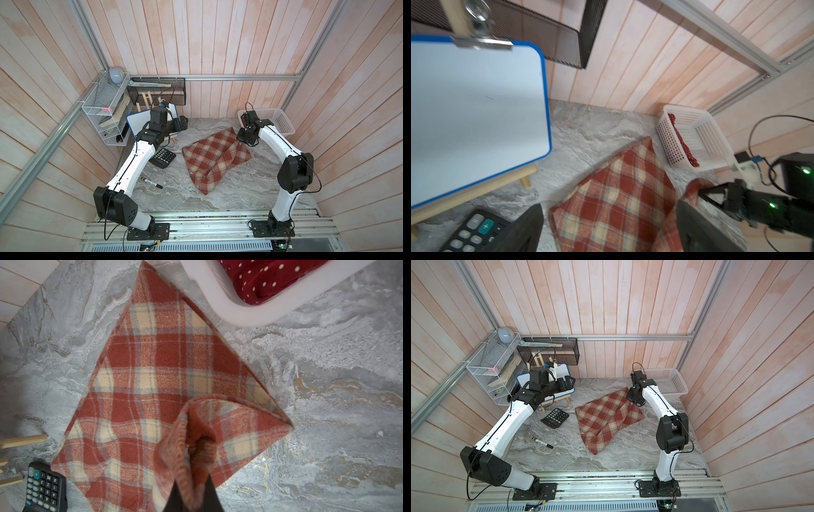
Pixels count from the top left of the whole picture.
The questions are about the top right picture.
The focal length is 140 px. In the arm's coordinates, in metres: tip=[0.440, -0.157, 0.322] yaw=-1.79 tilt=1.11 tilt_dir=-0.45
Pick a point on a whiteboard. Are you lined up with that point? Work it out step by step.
Whiteboard: at (476, 98)
Going straight down, the gripper lands at: (555, 224)
Offset right in the image ≈ -0.144 m
Offset up in the image ≈ 0.119 m
Image right, in the arm's axes = (cos(yaw), sin(yaw)) = (cos(-1.79), sin(-1.79)) = (-0.217, -0.976)
Image up, in the arm's axes = (-sin(yaw), cos(yaw)) = (0.976, -0.217)
Move = offset right × image right + offset up × image up = -0.144 × (-0.217, -0.976) + 0.119 × (0.976, -0.217) = (0.147, 0.115) m
Target = tip + move = (0.440, -0.157) + (0.147, 0.115) = (0.587, -0.042) m
Length of the move = √(0.147² + 0.115²) = 0.187 m
Lined up (within 0.02 m)? 0.187 ≥ 0.02, so no
